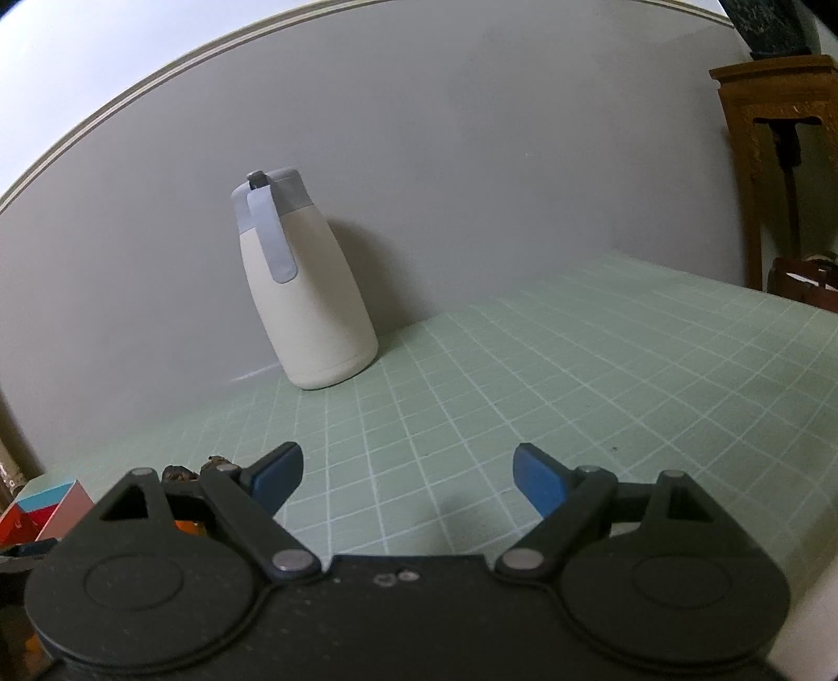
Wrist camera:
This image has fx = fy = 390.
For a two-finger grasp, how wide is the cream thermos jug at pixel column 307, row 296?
0.118 m

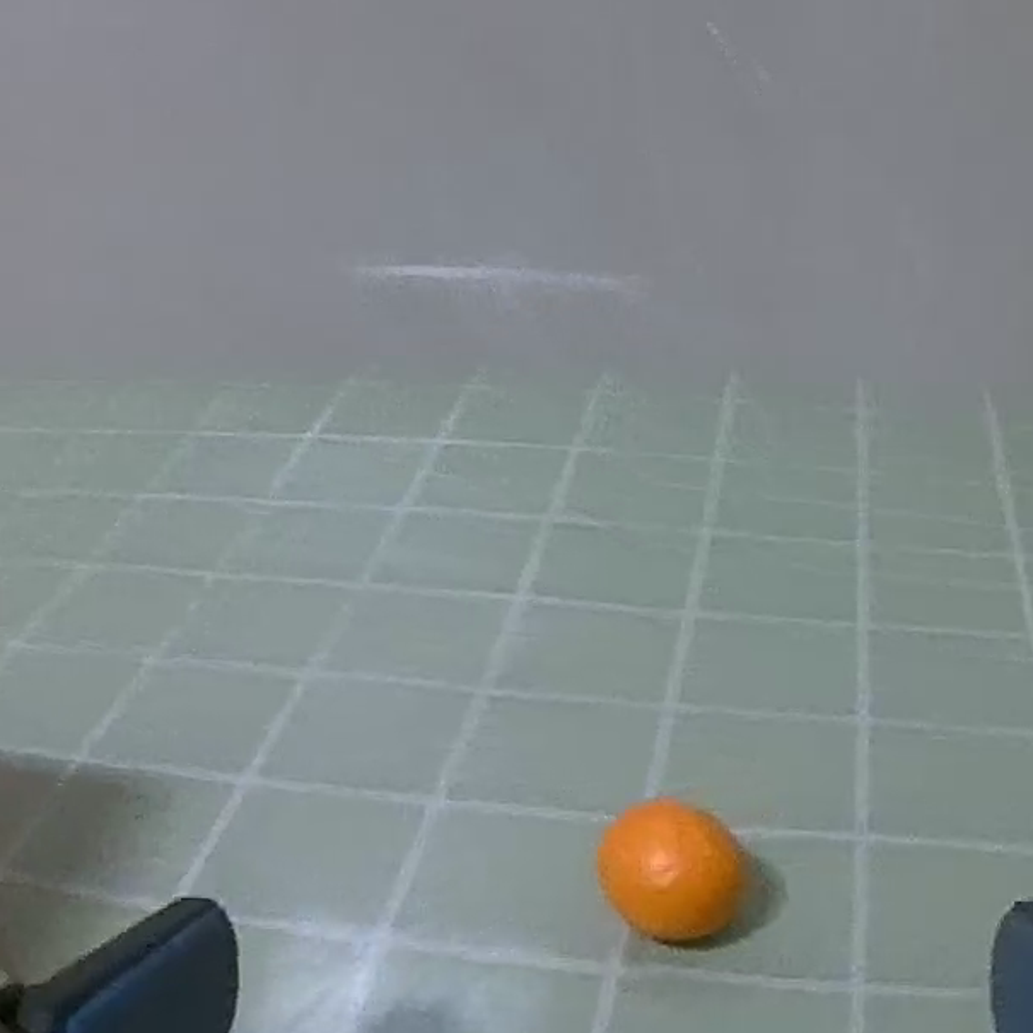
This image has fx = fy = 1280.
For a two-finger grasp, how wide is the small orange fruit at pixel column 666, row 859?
0.022 m

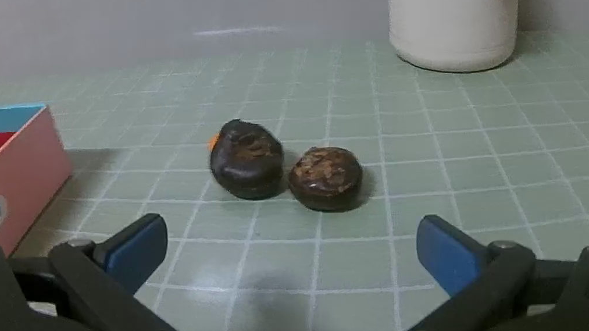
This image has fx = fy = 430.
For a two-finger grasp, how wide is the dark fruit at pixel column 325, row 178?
0.039 m

